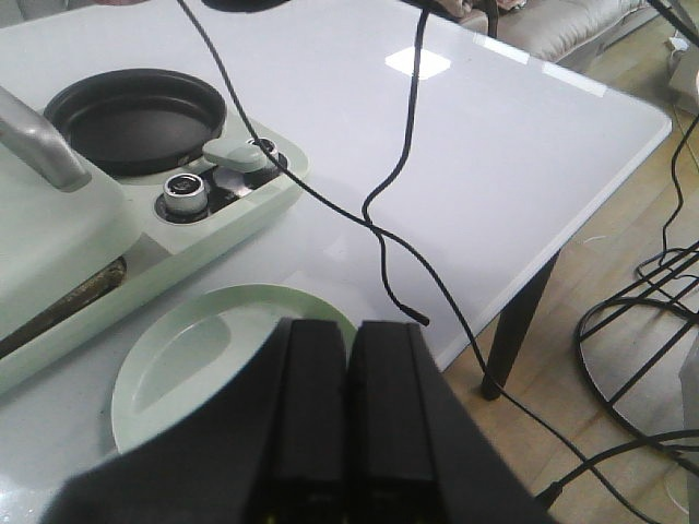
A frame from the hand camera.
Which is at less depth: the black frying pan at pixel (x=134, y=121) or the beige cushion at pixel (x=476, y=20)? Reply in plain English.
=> It looks like the black frying pan is nearer.
